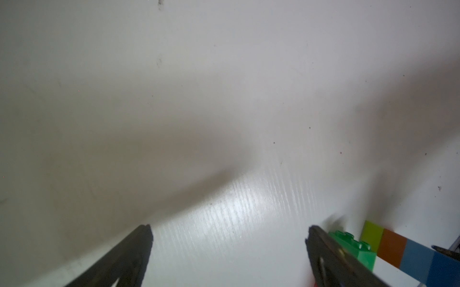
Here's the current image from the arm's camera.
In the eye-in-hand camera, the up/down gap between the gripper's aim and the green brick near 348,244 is 7 centimeters down.
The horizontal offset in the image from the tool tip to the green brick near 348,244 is 12 centimeters to the right.
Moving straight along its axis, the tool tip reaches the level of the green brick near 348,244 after 4 centimeters.
